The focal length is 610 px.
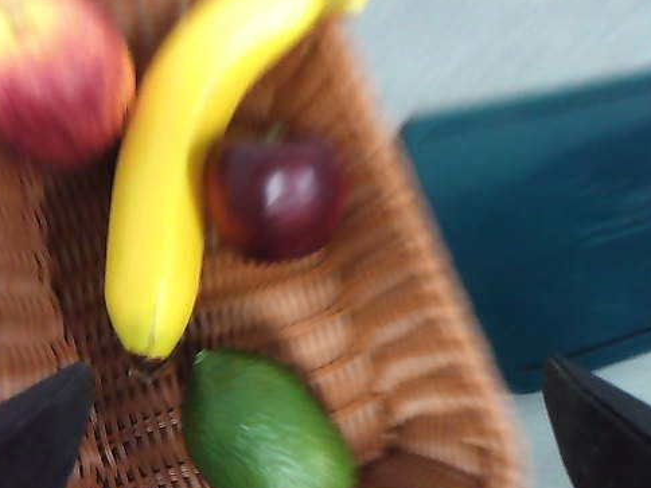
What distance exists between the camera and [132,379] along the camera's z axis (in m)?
0.280

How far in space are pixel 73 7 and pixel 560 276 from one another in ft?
0.915

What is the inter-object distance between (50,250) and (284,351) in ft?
0.396

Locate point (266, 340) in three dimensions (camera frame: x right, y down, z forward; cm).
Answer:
(-2.8, 4.7, 29.7)

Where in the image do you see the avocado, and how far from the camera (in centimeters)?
[266, 445], 23.4 centimeters

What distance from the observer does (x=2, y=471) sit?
93 millimetres

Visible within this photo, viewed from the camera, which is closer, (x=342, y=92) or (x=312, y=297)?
(x=342, y=92)

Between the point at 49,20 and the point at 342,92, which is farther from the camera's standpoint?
the point at 342,92

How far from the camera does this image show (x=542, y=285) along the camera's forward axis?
1.114 feet

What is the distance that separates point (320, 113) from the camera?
298 mm

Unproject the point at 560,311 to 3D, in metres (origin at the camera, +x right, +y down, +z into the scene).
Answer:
(0.128, 0.037, 0.337)

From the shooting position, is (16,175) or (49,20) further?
(16,175)

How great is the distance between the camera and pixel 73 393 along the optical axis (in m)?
0.114

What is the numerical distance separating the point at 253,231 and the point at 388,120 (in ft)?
0.430

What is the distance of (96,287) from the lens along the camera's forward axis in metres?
0.288

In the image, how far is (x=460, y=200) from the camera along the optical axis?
1.134 ft

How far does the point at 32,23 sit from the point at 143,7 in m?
0.063

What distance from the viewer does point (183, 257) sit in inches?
10.61
